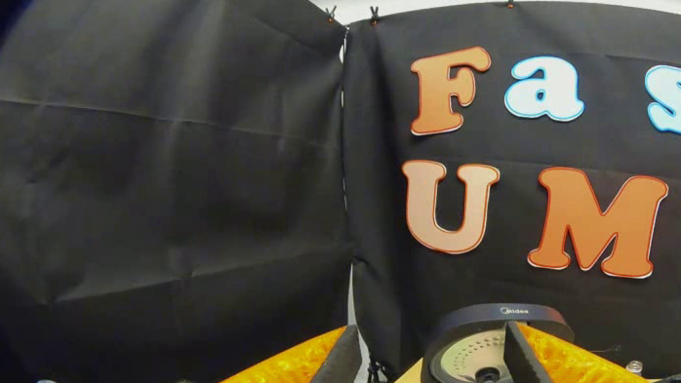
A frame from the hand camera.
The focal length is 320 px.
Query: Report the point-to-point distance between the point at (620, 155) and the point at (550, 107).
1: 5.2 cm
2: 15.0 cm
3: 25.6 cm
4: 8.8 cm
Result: 3
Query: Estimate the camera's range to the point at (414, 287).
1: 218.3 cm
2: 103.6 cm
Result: 2
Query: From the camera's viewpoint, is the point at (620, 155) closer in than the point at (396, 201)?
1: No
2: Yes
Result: 2
